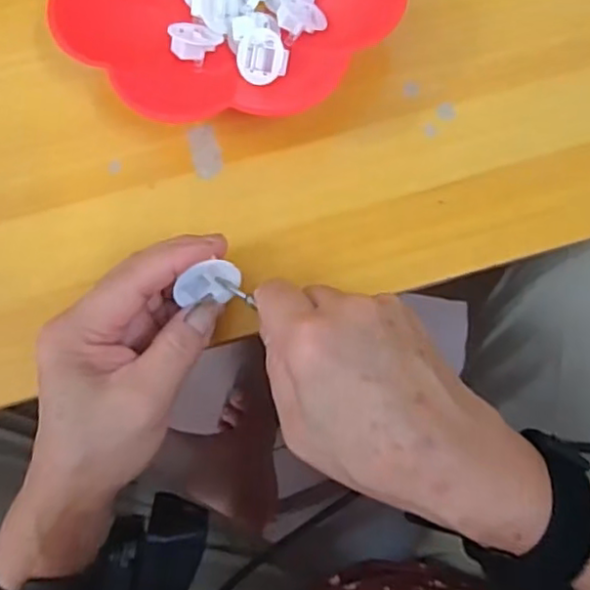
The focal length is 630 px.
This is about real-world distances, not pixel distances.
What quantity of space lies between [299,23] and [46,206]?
0.598ft

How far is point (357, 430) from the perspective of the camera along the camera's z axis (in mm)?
256

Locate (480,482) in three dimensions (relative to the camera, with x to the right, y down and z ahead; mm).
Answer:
(70, 65, 255)

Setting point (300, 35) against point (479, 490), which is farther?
point (300, 35)

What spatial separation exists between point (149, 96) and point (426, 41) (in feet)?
0.562

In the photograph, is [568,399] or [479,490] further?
[568,399]

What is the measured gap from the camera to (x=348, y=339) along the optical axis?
261 millimetres

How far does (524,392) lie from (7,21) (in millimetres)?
393

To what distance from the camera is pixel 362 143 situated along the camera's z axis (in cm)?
35.8

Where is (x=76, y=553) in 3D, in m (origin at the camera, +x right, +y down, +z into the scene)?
(-0.095, 0.106, 0.308)

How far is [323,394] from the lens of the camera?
259mm

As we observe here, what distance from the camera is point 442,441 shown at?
0.255 metres

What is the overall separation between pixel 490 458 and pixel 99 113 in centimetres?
27.8

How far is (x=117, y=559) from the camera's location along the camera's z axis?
13.05 inches

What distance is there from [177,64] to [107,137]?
2.34 inches

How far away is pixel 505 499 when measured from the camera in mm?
256

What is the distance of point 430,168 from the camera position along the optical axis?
0.352m

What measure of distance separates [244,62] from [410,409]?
21.9 centimetres

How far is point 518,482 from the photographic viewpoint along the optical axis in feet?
0.846

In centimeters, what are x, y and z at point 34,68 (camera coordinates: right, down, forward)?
(-16.3, -14.3, 37.2)
